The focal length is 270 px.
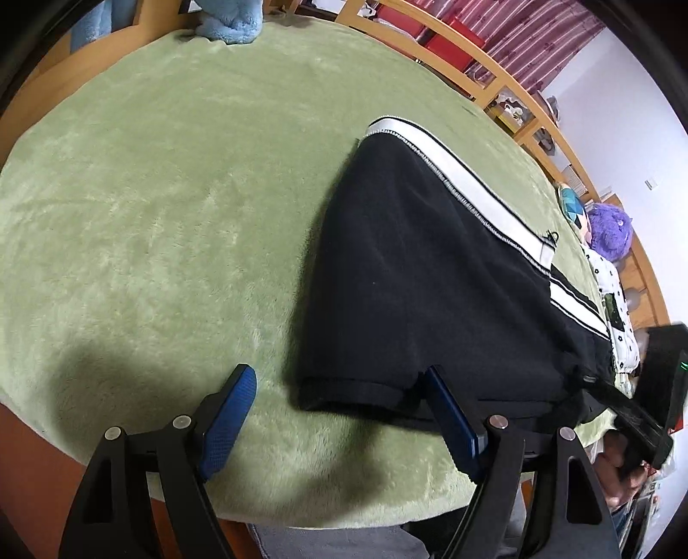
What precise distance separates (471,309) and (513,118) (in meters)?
2.017

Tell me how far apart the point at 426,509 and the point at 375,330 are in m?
0.130

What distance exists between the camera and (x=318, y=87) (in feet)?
0.899

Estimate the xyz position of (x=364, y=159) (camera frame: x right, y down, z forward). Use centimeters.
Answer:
(1.8, -10.1, 17.3)

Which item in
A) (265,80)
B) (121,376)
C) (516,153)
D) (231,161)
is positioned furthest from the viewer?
(516,153)

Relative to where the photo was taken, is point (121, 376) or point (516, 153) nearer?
point (121, 376)

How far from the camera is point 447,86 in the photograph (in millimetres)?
709

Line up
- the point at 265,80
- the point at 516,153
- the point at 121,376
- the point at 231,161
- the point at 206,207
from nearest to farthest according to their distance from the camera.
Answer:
the point at 121,376
the point at 206,207
the point at 231,161
the point at 265,80
the point at 516,153

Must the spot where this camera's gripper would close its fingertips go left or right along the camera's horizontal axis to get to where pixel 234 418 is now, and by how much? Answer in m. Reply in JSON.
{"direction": "left", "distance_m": 0.038}

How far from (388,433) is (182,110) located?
0.295 m

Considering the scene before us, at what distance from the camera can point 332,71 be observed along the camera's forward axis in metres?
0.332

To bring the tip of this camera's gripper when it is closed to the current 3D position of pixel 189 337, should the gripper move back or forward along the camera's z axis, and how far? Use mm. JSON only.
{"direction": "back", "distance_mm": 21}

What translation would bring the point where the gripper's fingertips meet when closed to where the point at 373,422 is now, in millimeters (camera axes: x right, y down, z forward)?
(19, 33, 3)

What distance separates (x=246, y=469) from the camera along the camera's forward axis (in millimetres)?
97

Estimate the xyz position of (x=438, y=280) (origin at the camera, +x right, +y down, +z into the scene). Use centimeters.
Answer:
(6.5, -1.2, 16.6)

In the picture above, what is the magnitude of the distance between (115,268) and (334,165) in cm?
18.2

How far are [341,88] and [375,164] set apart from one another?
0.258 m

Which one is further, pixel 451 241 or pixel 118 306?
pixel 451 241

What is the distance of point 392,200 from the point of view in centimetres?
16.4

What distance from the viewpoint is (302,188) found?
177 millimetres

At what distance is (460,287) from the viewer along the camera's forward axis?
17.3 centimetres

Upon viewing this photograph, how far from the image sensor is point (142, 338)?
0.098 meters

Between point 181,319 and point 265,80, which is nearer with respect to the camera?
point 181,319

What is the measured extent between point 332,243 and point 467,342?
0.350ft

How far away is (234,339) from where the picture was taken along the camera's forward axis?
0.120 m

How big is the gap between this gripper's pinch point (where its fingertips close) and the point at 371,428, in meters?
0.040

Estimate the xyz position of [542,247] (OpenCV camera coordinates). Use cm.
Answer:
(23.0, -5.8, 23.2)
